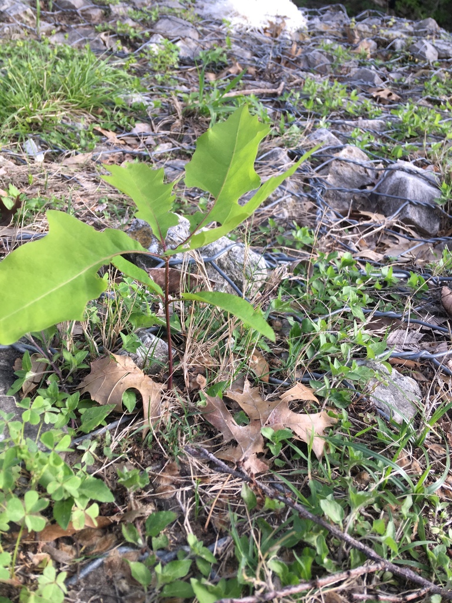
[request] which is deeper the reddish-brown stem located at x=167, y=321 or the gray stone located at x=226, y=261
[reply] gray stone
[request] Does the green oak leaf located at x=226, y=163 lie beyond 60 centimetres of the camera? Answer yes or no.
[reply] no
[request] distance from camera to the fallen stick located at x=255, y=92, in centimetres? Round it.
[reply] 103
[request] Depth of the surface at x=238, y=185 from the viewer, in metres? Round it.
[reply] 0.34
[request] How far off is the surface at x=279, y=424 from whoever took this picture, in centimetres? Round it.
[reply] 40
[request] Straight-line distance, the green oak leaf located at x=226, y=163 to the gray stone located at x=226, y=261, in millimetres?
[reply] 219
